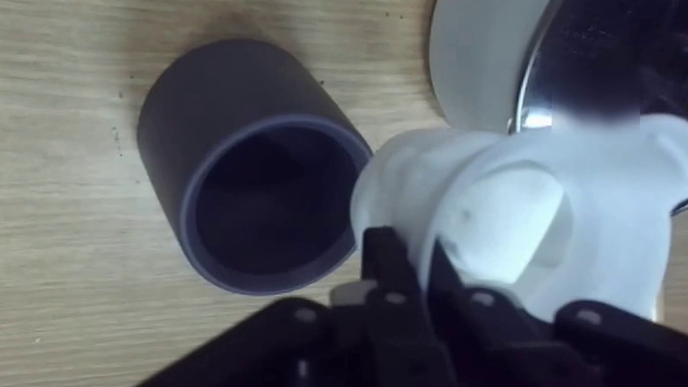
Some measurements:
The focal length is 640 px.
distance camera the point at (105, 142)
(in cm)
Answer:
The point at (105, 142) sits about 29.6 centimeters away.
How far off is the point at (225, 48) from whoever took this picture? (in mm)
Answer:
It's roughly 286 millimeters from the lens.
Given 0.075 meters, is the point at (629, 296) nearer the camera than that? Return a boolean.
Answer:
false
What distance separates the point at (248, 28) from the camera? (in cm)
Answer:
Maybe 29.6 centimeters.
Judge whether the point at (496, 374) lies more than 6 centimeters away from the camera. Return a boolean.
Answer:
true
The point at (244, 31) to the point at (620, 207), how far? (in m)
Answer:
Around 0.186 meters.
